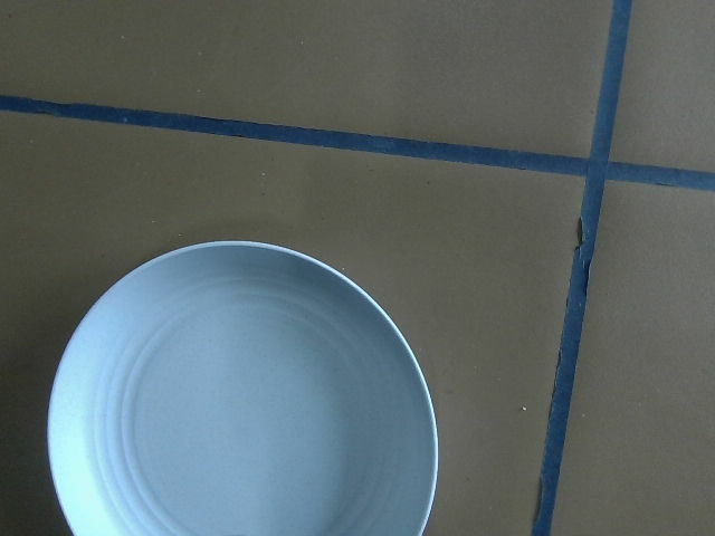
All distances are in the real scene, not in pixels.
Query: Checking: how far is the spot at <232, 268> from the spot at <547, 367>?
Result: About 19.1 centimetres, straight-line.
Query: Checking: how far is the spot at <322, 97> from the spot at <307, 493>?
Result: About 23.6 centimetres, straight-line.
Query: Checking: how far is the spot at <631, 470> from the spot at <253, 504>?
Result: About 22.0 centimetres, straight-line.
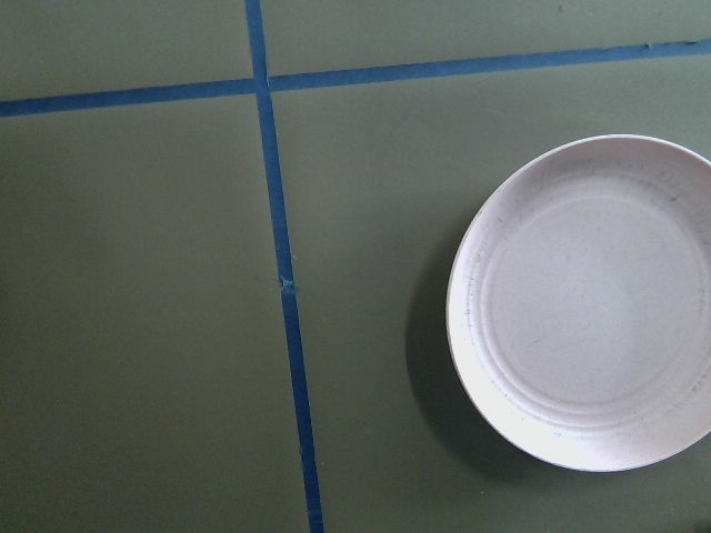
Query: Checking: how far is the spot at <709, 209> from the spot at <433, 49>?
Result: About 21.4 centimetres, straight-line.
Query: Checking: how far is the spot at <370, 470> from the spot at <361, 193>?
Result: About 19.2 centimetres, straight-line.
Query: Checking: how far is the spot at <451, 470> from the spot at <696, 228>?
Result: About 23.8 centimetres, straight-line.
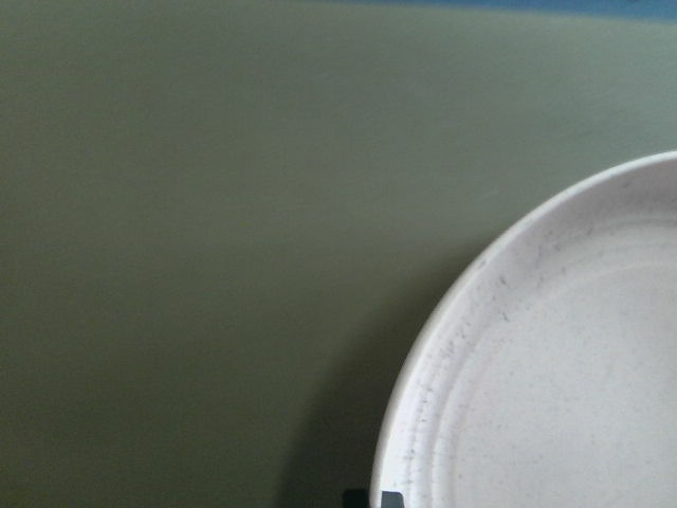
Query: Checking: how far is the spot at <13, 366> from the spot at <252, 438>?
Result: About 7.8 centimetres, straight-line.
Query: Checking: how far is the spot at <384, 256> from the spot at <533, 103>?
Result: About 7.6 centimetres, straight-line.
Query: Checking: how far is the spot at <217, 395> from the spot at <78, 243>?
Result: About 6.5 centimetres, straight-line.
